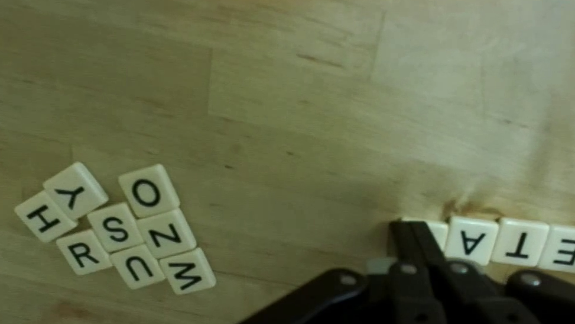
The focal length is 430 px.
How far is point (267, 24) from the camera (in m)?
0.146
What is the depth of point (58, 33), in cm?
15.1
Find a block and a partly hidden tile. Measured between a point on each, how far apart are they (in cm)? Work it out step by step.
Block: pixel (73, 188), depth ≈ 17.0 cm
Partly hidden tile: pixel (81, 248), depth ≈ 18.1 cm
Offset across the image ≈ 2.5 cm
Depth offset = 18.1 - 17.0 = 1.1 cm
Straight-line distance = √(offset across the image² + depth offset²) = √(2.5² + 1.1²) = 2.7 cm
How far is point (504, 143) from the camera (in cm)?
15.7
